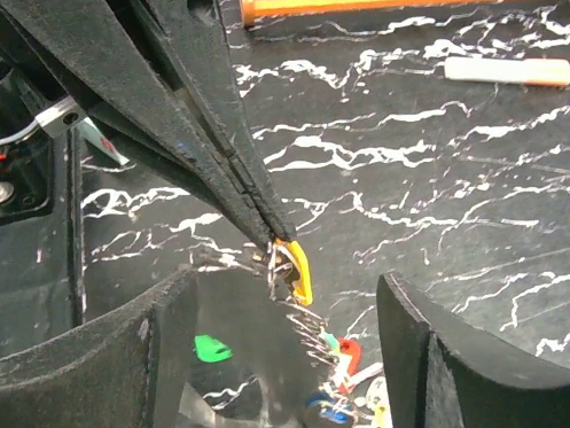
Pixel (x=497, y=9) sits 55 centimeters from the camera.
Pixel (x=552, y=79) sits 45 centimeters from the camera.
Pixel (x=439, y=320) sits 10 centimeters from the camera.
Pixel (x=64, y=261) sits 36 centimeters from the camera.
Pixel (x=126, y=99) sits 14 centimeters from the camera.
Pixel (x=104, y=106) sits 16 centimeters from the camera.
